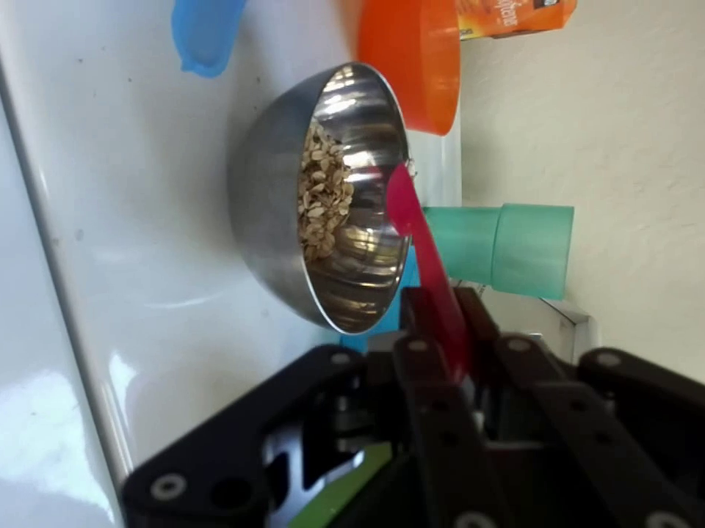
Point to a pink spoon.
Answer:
(429, 252)

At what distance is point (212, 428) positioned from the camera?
97 millimetres

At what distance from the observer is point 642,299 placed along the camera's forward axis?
73.9 cm

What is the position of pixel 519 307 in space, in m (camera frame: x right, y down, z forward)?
(0.204, 0.054, 0.667)

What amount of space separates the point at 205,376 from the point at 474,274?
0.313 m

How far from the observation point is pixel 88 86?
18.1 cm

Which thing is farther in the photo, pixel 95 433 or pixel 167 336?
pixel 167 336

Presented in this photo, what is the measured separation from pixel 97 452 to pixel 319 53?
0.245 m

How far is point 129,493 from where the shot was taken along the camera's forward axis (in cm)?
7.9

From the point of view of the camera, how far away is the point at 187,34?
0.162m

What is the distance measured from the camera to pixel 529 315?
2.169 feet

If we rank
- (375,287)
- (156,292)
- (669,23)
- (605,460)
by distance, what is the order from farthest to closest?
(669,23) → (375,287) → (156,292) → (605,460)

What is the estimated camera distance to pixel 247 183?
0.222 meters

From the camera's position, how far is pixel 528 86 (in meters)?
0.702

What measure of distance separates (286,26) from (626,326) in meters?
0.665

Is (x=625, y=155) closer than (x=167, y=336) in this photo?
No

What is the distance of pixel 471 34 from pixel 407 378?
1.763 feet

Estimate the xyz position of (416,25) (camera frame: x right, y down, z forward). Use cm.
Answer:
(4.0, -15.2, 34.4)
